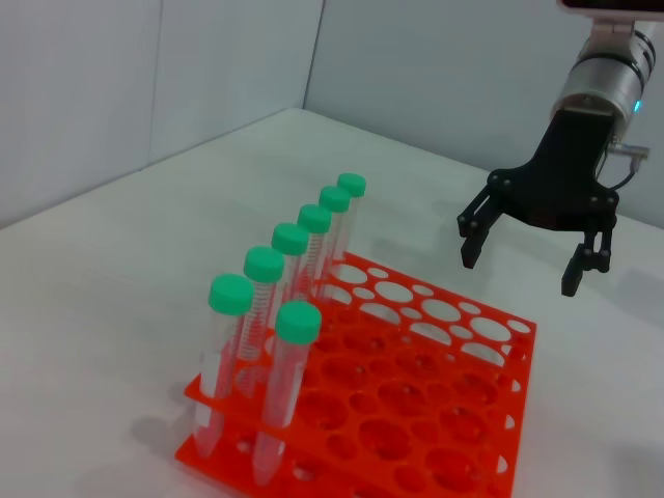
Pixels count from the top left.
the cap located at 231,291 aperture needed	0.02 m.
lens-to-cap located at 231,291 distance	0.30 m.
